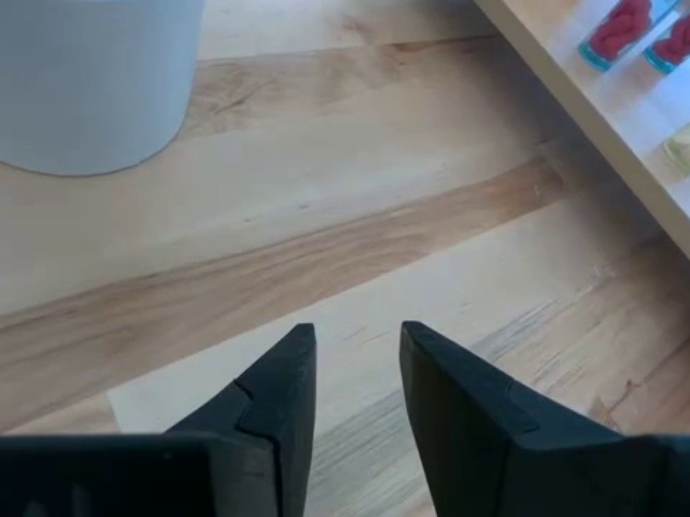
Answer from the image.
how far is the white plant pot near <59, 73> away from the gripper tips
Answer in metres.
0.111m
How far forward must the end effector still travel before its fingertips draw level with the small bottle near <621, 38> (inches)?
6.8in
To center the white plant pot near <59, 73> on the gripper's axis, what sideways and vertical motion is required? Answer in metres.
left: 0.082m, up: 0.061m
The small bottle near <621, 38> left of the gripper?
no
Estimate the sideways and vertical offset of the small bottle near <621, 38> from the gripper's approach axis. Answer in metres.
right: 0.151m, up: 0.085m
